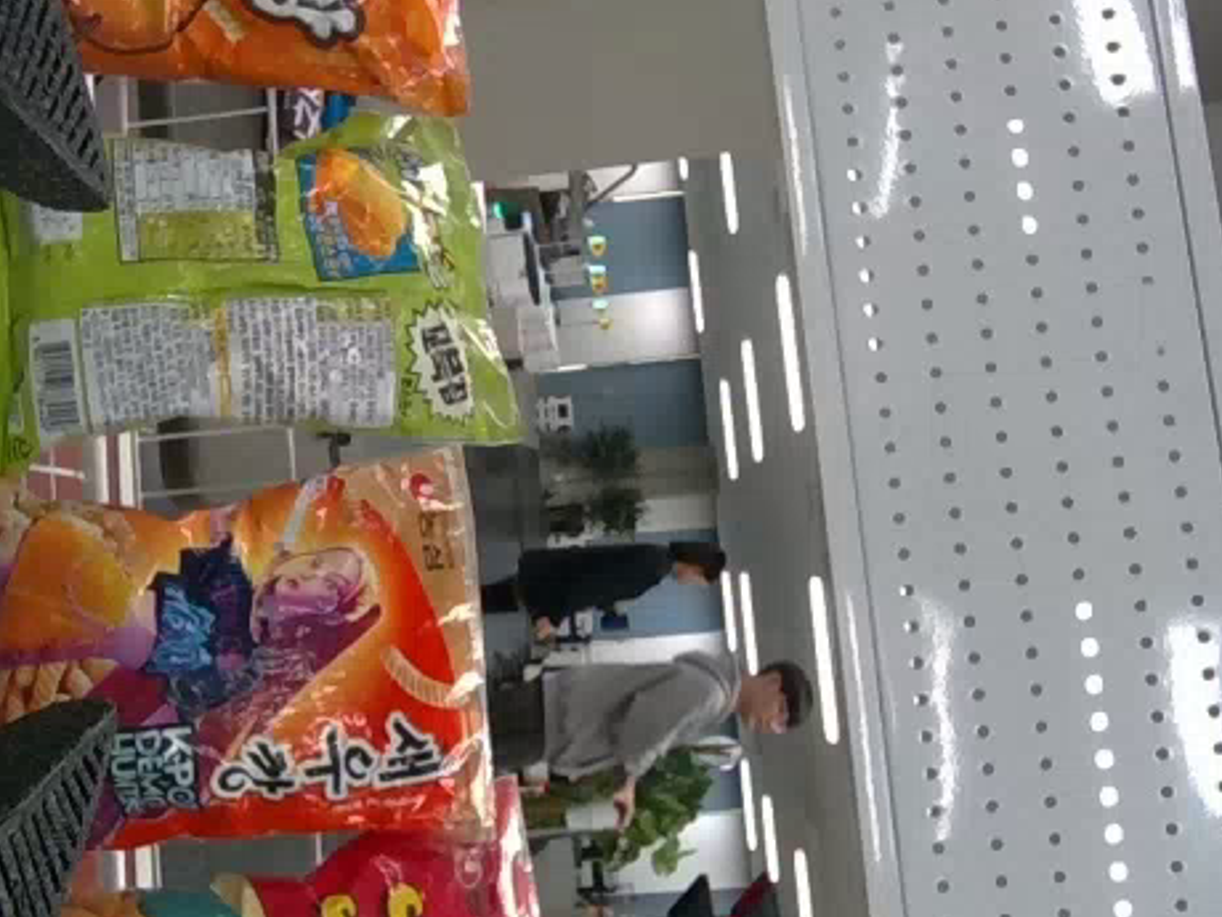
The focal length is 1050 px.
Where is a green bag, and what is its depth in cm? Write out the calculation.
Position in the image: (304, 285)
Edge pixels: (232, 151), (247, 425)
Size in the image = √((247 − 232)² + (425 − 151)²) = 274 px
Physical size ≈ 11.5 cm
Distance from the camera = focal length × physical size ÷ size in the image = 1050 × 11.5 ÷ 274 = 44.1 cm
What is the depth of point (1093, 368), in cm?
46.6
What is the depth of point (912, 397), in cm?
47.1
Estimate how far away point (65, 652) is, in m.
0.386
